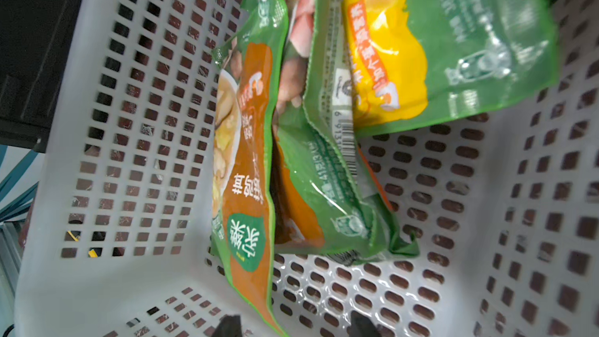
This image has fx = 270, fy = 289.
**Question:** If you ran np.flipud on the photo, which side would the white perforated basket located at 528,320 appear on, right or left?
**Answer:** right

**Question:** To move the white perforated basket located at 528,320 toward the frame edge it is already nearest, should the wrist yaw left or right?
**Answer:** left

